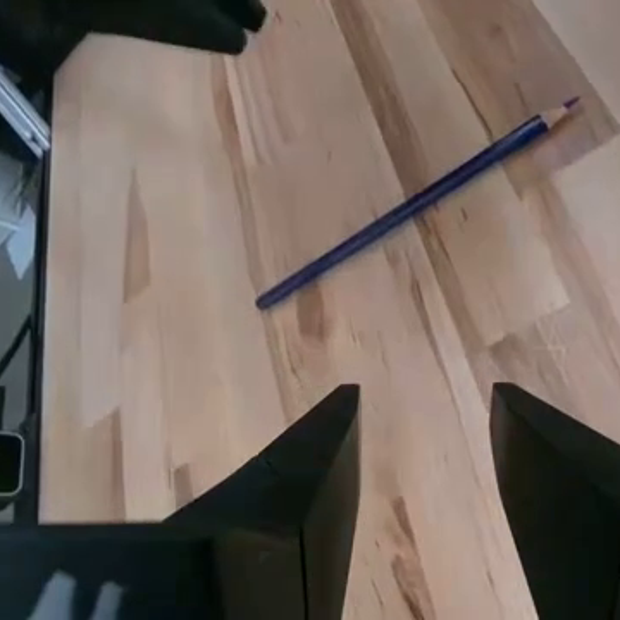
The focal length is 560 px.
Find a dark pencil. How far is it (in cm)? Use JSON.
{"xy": [538, 126], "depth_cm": 22.1}
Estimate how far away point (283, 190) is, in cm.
30.9
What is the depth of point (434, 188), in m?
0.24
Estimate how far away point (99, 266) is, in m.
0.41
